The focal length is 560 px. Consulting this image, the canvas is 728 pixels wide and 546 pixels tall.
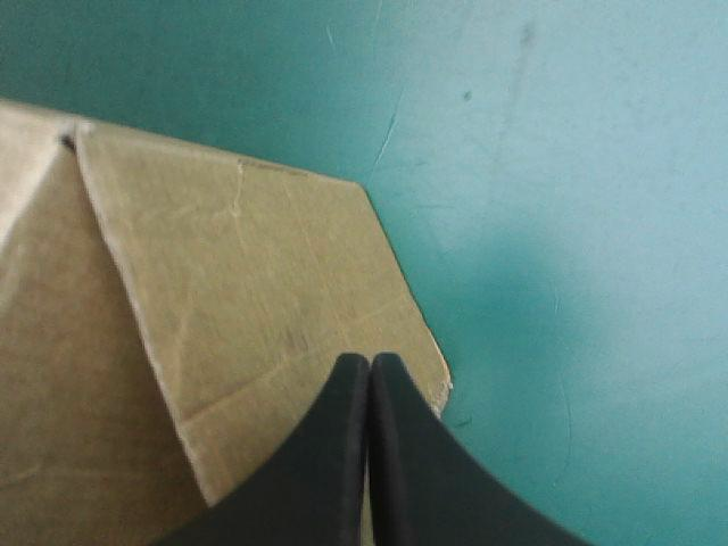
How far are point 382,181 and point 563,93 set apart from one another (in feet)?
0.298

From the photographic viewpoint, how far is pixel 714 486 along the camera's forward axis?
9.45 inches

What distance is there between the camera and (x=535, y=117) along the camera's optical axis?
0.257m

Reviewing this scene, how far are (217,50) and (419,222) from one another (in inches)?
5.51

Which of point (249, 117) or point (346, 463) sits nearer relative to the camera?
point (346, 463)

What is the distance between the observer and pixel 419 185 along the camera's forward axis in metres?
0.271

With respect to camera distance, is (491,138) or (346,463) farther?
(491,138)

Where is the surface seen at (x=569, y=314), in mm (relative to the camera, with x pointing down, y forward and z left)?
(31, 254, -93)

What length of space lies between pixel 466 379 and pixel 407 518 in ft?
0.684

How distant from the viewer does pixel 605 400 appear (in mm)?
251

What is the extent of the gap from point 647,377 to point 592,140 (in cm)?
10.6

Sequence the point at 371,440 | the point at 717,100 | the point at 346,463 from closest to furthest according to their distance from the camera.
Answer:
the point at 346,463
the point at 371,440
the point at 717,100

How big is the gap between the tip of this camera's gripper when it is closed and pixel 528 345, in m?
0.156

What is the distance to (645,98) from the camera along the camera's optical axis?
0.806ft

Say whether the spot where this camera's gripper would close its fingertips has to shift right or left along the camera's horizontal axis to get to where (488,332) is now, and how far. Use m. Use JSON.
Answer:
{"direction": "right", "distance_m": 0.057}

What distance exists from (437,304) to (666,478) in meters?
0.122

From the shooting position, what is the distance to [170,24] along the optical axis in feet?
0.994

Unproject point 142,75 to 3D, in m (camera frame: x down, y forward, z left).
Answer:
(-0.093, 0.307, 0.119)

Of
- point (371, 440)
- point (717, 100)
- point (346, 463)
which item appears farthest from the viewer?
point (717, 100)

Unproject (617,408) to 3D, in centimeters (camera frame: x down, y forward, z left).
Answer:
(7.2, 25.0, -11.2)

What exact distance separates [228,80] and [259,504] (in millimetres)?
263

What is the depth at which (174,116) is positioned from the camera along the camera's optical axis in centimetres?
30.3

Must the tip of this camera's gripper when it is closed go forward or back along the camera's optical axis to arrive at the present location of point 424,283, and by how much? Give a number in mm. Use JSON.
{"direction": "forward", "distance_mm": 148}

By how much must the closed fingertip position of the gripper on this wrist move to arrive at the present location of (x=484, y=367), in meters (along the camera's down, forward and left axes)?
(0.025, 0.141, -0.055)

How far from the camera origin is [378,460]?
0.094m

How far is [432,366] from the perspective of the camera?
0.255 m
